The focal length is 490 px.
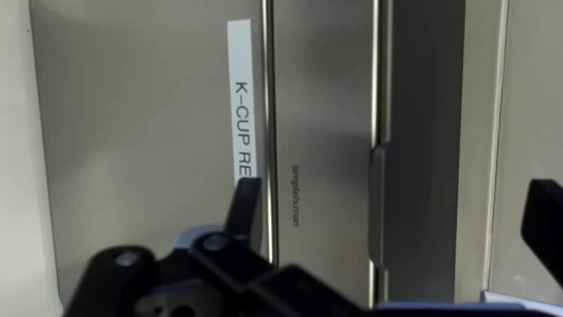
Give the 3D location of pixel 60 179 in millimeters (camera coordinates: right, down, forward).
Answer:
(-128, 12, 290)

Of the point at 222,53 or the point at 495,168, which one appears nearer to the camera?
the point at 222,53

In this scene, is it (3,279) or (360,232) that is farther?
(3,279)

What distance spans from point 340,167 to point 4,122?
0.653ft

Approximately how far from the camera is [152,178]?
0.809ft

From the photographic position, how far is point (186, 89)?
0.224 metres

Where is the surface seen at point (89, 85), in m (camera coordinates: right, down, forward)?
(-0.101, -0.039, 0.261)

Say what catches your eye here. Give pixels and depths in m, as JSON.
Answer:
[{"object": "bin", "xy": [149, 98], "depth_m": 0.238}]

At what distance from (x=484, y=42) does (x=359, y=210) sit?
31.2cm

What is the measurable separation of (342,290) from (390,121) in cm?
7.2

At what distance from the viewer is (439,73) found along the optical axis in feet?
0.741

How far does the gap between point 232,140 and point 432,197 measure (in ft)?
0.328

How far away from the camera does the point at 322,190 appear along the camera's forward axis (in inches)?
7.72

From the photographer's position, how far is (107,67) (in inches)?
9.89

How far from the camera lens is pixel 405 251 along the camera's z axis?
0.206 m

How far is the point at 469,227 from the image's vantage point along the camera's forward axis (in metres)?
0.457

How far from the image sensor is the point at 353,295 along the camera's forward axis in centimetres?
19.7

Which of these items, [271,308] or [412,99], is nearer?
[271,308]
